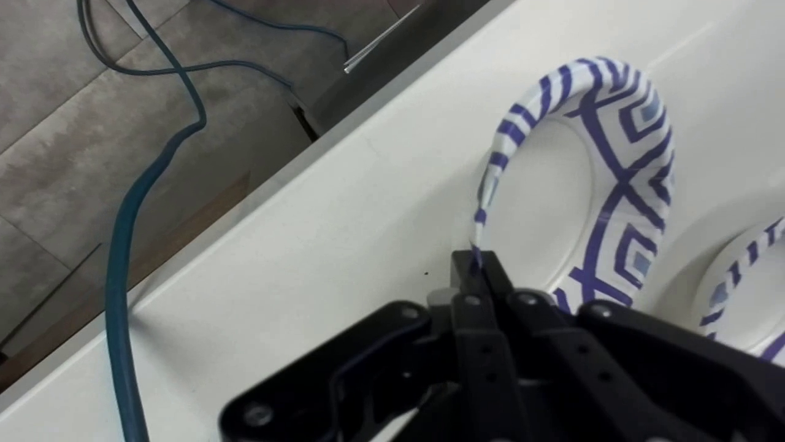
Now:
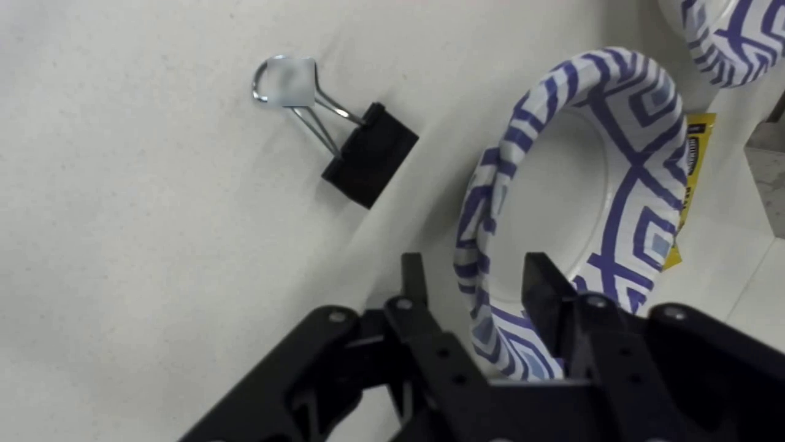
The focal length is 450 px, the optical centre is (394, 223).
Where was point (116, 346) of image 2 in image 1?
out of view
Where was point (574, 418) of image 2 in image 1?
on the gripper
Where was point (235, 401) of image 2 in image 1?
on the gripper
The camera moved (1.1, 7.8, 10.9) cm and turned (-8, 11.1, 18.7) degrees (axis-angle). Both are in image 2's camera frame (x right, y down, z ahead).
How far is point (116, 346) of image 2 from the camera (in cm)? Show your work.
Match in image 1: out of view, so can't triangulate
Estimated depth ≈ 14.4 cm
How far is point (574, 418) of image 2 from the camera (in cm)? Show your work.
Match in image 1: it moves with the camera, so can't triangulate
Estimated depth ≈ 8.6 cm
